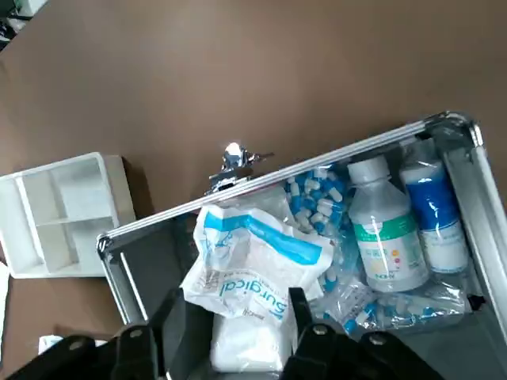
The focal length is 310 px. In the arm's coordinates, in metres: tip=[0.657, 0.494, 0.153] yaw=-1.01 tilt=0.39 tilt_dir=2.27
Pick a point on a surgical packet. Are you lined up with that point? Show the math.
Surgical packet: at (250, 269)
Where the gripper would land: (271, 261)
Gap right in the image ≈ -0.016 m
Gap up in the image ≈ -0.009 m
Image right, in the arm's axes = (cos(yaw), sin(yaw)) = (cos(-1.01), sin(-1.01)) = (0.532, -0.847)
Image up, in the arm's axes = (-sin(yaw), cos(yaw)) = (0.847, 0.532)
Move = gap right * image right + gap up * image up = -0.016 * (0.532, -0.847) + (-0.009) * (0.847, 0.532) = (-0.016, 0.009) m
Target = tip + move = (0.657, 0.494) + (-0.016, 0.009) = (0.641, 0.503) m
Length of the move = sqrt((-0.016)^2 + 0.009^2) = 0.018 m
Lined up (within 0.02 m)? 0.018 < 0.02, so yes
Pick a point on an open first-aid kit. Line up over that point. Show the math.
Open first-aid kit: at (444, 127)
Where the gripper would land: (271, 261)
Gap right in the image ≈ 0.088 m
Gap up in the image ≈ 0.085 m
Image right, in the arm's axes = (cos(yaw), sin(yaw)) = (cos(-1.01), sin(-1.01)) = (0.532, -0.847)
Image up, in the arm's axes = (-sin(yaw), cos(yaw)) = (0.847, 0.532)
Move = gap right * image right + gap up * image up = 0.088 * (0.532, -0.847) + 0.085 * (0.847, 0.532) = (0.119, -0.029) m
Target = tip + move = (0.657, 0.494) + (0.119, -0.029) = (0.776, 0.465) m
Length of the move = sqrt(0.119^2 + (-0.029)^2) = 0.122 m
Lined up to begin with (within 0.02 m)? 0.122 >= 0.02, so no
